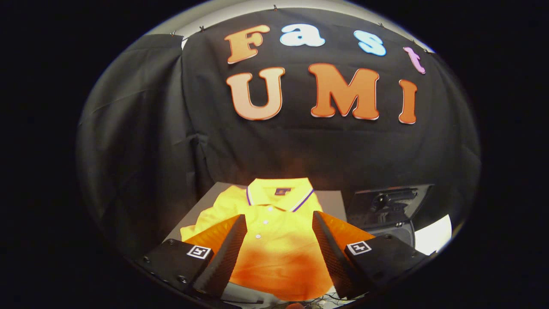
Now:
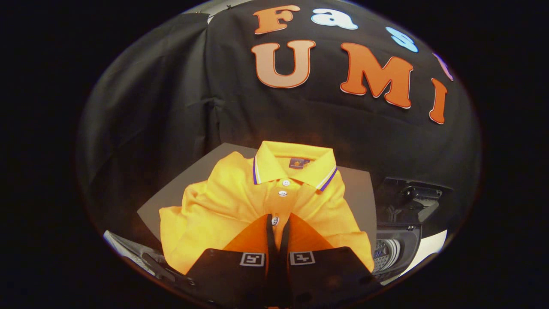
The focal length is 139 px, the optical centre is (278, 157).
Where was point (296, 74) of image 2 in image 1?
[270, 105]
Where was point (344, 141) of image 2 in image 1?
[322, 161]
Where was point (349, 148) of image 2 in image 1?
[328, 166]
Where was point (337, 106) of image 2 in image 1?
[310, 130]
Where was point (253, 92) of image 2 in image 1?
[233, 126]
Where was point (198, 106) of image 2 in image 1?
[184, 143]
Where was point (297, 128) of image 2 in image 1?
[278, 155]
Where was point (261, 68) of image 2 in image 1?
[238, 101]
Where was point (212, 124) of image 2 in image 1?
[200, 158]
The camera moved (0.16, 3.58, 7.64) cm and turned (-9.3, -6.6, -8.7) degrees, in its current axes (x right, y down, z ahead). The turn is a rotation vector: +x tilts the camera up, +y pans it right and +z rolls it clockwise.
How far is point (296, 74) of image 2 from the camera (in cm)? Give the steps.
Match in image 1: (270, 105)
Lens distortion: too large to triangulate
Estimated depth: about 51.9 cm
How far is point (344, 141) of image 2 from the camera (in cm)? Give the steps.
Match in image 1: (322, 161)
Lens distortion: too large to triangulate
Estimated depth: about 62.6 cm
